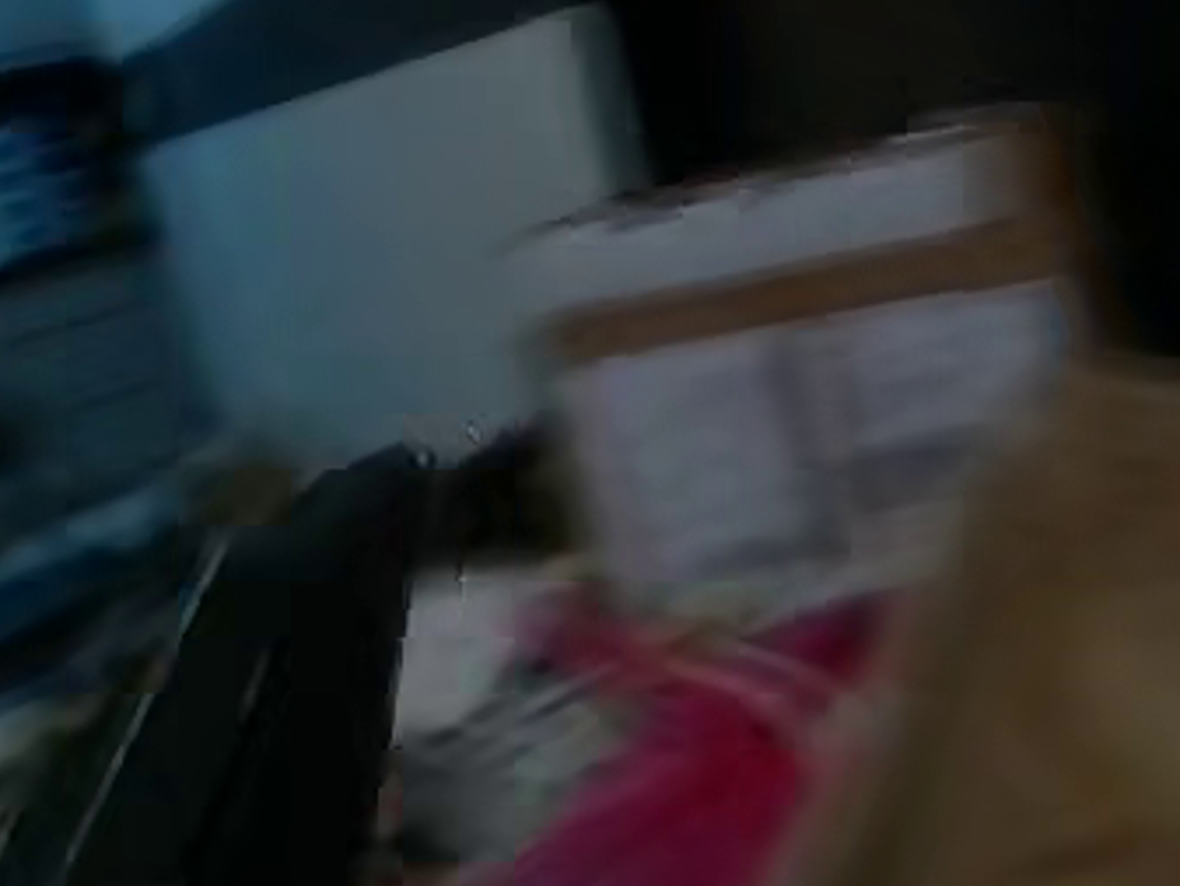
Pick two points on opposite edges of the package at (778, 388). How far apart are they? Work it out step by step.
Physical size ~ 22.1 cm
Edge pixels: (568, 441), (1080, 313)
Apparent size = sqrt((1080 - 568)**2 + (441 - 313)**2) = 528 px
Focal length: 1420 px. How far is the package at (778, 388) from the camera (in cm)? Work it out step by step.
Depth = focal length * physical size / apparent size = 1420 * 22.1 / 528 = 59.4 cm
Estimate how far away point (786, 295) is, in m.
0.572
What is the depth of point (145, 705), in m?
0.072
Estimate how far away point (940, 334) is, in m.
0.554
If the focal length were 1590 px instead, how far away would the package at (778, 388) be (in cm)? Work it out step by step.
Depth = focal length * physical size / apparent size = 1590 * 22.1 / 528 = 66.6 cm
